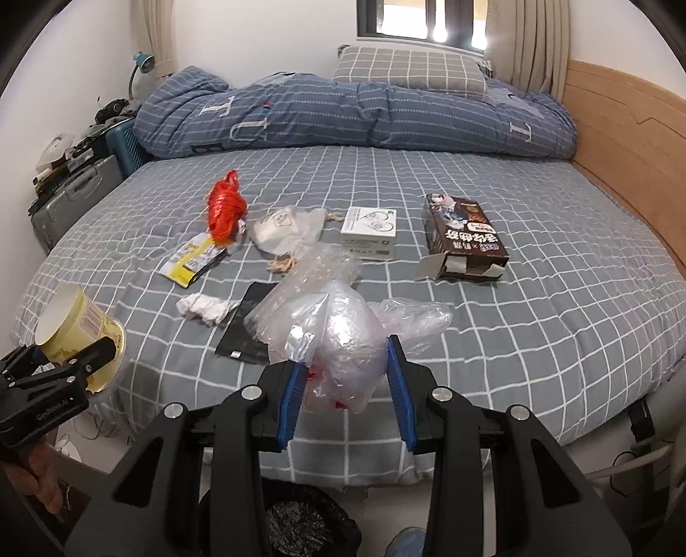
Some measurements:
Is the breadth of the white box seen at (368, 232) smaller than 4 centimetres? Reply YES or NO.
NO
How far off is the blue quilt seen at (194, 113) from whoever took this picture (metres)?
0.756 metres
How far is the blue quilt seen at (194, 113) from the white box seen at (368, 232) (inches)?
38.2 inches
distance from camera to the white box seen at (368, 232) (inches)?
13.1 inches
